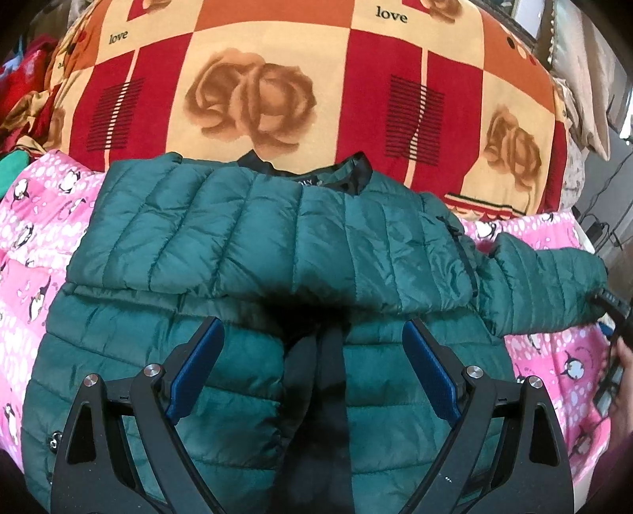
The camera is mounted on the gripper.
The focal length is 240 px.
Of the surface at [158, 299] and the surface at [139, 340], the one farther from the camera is the surface at [158, 299].
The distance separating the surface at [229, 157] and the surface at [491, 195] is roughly forty-six centimetres.
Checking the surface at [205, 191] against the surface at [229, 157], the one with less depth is the surface at [205, 191].
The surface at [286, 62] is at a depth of twenty-seven centimetres.
